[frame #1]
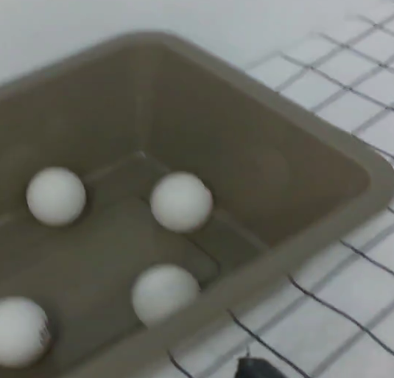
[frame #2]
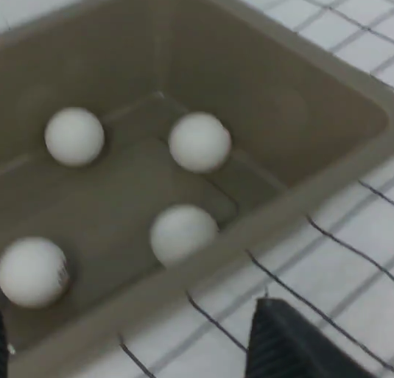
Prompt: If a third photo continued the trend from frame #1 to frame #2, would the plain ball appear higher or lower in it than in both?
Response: higher

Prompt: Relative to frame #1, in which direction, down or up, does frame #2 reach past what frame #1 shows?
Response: down

